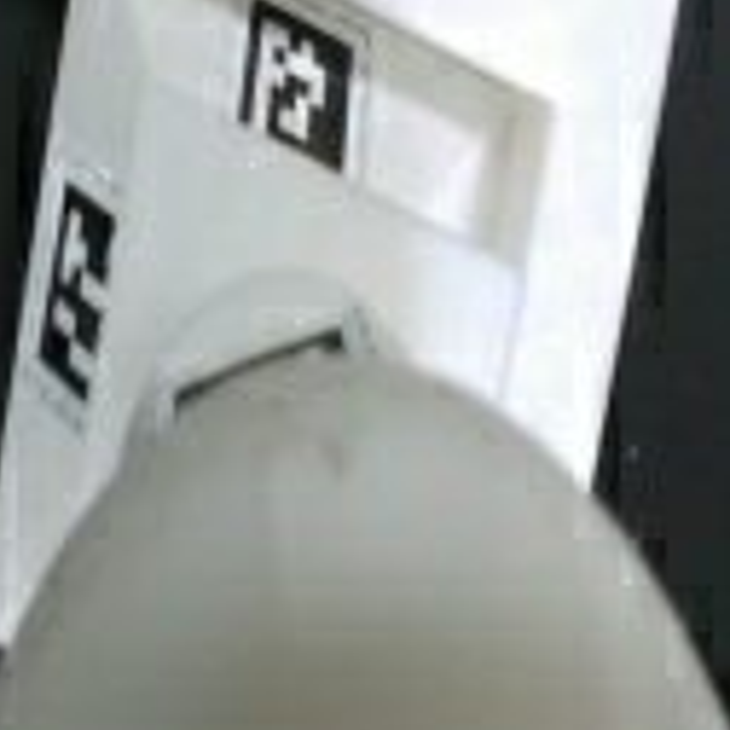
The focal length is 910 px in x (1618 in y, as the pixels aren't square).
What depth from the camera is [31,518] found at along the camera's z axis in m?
0.168

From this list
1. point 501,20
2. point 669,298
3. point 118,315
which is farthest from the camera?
point 669,298

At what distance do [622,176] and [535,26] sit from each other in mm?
24

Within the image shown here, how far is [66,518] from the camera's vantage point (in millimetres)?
166

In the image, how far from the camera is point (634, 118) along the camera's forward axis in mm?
176

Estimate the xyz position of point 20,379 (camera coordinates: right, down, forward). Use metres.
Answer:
(-0.065, 0.002, 0.168)

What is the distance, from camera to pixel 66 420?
0.541 ft

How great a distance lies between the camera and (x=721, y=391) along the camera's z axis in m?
0.224

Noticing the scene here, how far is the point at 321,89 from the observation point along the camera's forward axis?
0.173 m

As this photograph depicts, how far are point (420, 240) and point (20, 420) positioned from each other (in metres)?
0.084

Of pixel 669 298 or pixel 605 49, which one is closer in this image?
pixel 605 49

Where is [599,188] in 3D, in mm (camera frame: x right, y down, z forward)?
(43, -19, 176)

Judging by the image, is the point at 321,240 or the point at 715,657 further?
the point at 715,657

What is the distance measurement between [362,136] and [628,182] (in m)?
0.050

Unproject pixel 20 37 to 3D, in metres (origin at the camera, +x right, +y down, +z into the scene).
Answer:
(-0.067, -0.036, 0.171)

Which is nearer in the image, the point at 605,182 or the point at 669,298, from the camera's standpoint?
the point at 605,182

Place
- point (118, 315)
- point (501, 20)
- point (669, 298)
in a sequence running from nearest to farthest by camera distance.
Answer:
point (118, 315) → point (501, 20) → point (669, 298)

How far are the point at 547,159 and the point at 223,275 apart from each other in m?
0.078

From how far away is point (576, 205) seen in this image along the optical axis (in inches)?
6.91

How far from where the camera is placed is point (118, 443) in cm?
12.2

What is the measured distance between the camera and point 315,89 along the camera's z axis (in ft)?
0.566

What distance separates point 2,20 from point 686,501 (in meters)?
0.164

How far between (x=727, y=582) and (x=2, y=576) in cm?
16.5
